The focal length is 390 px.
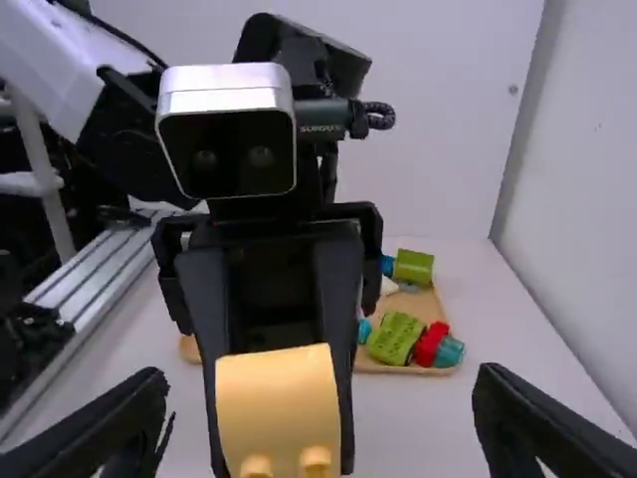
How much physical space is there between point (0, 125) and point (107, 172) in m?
2.046

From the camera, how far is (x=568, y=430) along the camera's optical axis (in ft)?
0.201

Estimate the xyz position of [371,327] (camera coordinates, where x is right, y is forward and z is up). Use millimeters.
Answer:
(76, 574, -122)

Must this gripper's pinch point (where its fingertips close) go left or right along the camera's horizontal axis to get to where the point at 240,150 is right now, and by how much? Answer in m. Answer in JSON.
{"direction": "left", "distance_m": 0.027}

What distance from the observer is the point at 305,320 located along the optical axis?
0.184m

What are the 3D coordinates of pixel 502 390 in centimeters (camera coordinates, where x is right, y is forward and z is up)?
(3.8, 8.0, -3.0)

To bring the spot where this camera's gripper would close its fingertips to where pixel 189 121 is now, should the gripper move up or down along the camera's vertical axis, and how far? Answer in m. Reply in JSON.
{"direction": "up", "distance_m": 0.071}

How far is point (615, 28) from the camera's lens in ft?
1.752

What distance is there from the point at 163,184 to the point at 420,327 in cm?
41.4

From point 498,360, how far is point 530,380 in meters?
0.045

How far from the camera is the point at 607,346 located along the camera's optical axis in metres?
0.516

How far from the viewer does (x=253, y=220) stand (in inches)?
6.81

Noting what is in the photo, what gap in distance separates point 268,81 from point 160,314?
549 mm

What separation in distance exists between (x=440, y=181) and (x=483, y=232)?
159 mm

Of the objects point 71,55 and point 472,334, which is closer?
point 71,55

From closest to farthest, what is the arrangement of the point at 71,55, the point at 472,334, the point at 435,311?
the point at 71,55 < the point at 472,334 < the point at 435,311

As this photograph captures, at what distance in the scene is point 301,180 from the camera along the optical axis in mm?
163

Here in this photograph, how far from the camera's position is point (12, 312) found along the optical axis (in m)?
0.460

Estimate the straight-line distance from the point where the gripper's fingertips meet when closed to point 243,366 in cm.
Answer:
2.4

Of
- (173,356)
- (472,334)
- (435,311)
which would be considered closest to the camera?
(173,356)

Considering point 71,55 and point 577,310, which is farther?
point 577,310

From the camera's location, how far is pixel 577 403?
472mm

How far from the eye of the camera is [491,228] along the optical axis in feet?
2.827

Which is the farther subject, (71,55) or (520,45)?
(520,45)

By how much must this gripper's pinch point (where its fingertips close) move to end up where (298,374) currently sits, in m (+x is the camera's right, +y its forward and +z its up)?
(-0.006, 0.010, 0.000)

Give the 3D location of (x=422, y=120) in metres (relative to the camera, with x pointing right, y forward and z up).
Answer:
(0.197, 0.747, 0.235)
